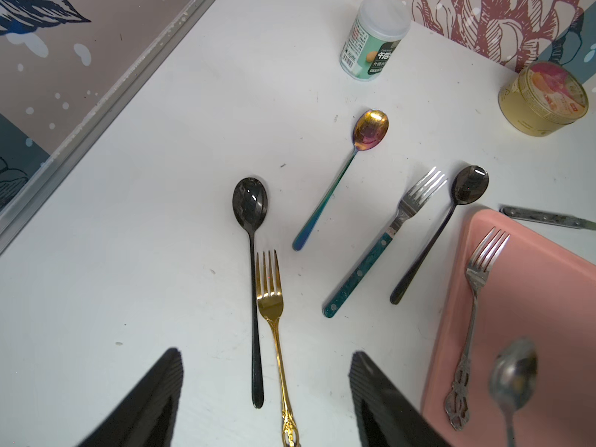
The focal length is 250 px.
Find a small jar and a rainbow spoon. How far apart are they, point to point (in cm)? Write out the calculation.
Small jar: pixel (372, 42), depth ≈ 32.0 cm
Rainbow spoon: pixel (372, 125), depth ≈ 32.5 cm
Gap in the image plane ≈ 9.8 cm
Depth gap = 32.5 - 32.0 = 0.5 cm
Straight-line distance = sqrt(gap in the image plane^2 + depth gap^2) = sqrt(9.8^2 + 0.5^2) = 9.8 cm
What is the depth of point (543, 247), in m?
0.317
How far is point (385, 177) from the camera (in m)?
0.327
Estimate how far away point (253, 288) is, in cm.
26.2
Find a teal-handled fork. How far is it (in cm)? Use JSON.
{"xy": [367, 265], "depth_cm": 27.8}
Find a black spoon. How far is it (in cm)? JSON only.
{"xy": [250, 201], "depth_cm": 27.2}
